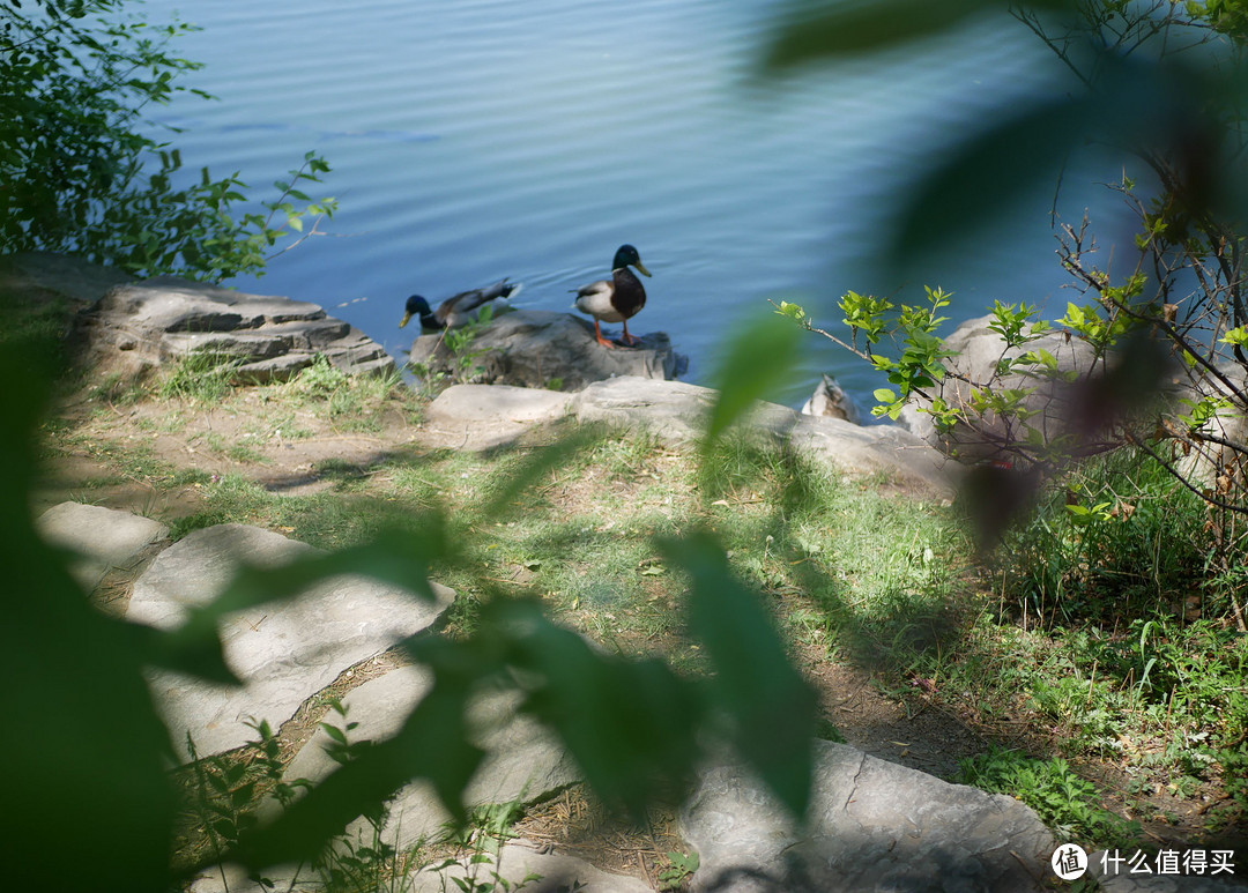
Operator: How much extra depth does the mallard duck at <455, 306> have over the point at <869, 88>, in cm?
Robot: 365.0
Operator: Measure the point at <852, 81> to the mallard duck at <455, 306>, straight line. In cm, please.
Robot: 373.5
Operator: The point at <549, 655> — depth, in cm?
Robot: 85.0
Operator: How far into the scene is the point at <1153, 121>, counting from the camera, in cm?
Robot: 76.9
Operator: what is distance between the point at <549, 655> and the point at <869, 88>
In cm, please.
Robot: 42.8
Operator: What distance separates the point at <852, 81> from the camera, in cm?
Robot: 77.9
